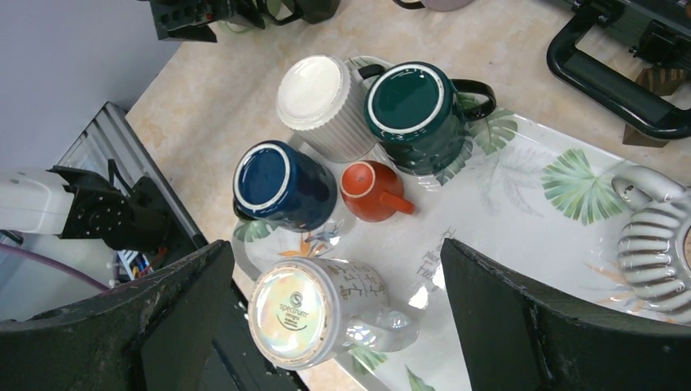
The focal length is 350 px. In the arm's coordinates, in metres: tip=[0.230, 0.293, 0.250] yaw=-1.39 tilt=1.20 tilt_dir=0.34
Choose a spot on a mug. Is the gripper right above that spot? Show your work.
Mug: pixel (320, 313)
Spot straight below the gripper: (425, 282)
Gap right in the image ≈ -0.061 m
Gap up in the image ≈ -0.028 m
Image right, in the arm's axes = (cos(yaw), sin(yaw)) = (cos(-1.39), sin(-1.39)) = (0.180, -0.984)
Image up, in the arm's axes = (-sin(yaw), cos(yaw)) = (0.984, 0.180)
Move = gap right × image right + gap up × image up = -0.061 × (0.180, -0.984) + (-0.028) × (0.984, 0.180) = (-0.039, 0.055) m
Target = tip + move = (0.230, 0.293) + (-0.039, 0.055) = (0.191, 0.348) m
Distance to move = √((-0.039)² + 0.055²) = 0.067 m
Lined up (within 0.02 m)? 0.067 ≥ 0.02, so no
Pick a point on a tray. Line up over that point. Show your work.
Tray: pixel (521, 199)
Spot straight below the gripper: (425, 282)
Gap right in the image ≈ 0.098 m
Gap up in the image ≈ 0.075 m
Image right, in the arm's axes = (cos(yaw), sin(yaw)) = (cos(-1.39), sin(-1.39)) = (0.180, -0.984)
Image up, in the arm's axes = (-sin(yaw), cos(yaw)) = (0.984, 0.180)
Move = gap right × image right + gap up × image up = 0.098 × (0.180, -0.984) + 0.075 × (0.984, 0.180) = (0.091, -0.083) m
Target = tip + move = (0.230, 0.293) + (0.091, -0.083) = (0.321, 0.210) m
Distance to move = √(0.091² + (-0.083)²) = 0.123 m
Lined up before the move (within 0.02 m)? 0.123 ≥ 0.02, so no
